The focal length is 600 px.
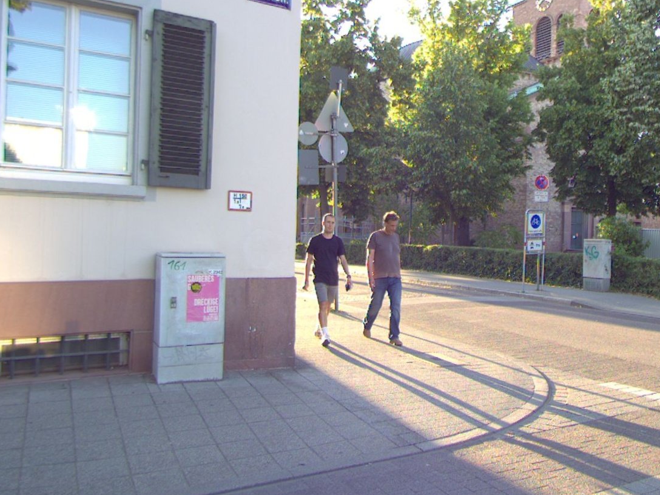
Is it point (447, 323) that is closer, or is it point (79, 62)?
point (79, 62)

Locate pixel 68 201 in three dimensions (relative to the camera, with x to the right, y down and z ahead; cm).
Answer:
(-232, -41, 575)

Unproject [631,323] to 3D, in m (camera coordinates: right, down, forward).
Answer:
(5.24, 1.28, 9.82)

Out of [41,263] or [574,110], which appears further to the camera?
[574,110]

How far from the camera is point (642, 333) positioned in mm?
8883

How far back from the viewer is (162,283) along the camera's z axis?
5746 mm

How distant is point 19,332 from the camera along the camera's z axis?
560cm

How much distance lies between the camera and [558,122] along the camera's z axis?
3880 cm

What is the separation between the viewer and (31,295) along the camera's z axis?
222 inches

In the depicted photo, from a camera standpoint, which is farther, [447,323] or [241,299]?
[447,323]

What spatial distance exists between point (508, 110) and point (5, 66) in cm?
4390

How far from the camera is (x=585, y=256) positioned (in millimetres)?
16540

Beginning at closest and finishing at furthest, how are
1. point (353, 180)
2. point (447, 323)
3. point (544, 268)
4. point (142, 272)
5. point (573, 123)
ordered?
point (142, 272) < point (447, 323) < point (544, 268) < point (353, 180) < point (573, 123)

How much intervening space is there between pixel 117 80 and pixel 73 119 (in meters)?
0.57

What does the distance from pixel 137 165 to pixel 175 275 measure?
1080 mm

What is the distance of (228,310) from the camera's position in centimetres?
632

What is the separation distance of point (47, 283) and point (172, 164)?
149cm

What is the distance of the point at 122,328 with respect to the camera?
6.11 m

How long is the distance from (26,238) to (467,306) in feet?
28.4

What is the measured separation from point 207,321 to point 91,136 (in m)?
2.20

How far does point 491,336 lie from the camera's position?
8981 millimetres

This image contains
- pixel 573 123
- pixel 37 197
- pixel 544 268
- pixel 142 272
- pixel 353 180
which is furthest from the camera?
pixel 573 123

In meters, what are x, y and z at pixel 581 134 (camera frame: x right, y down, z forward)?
(16.48, -7.05, 37.14)
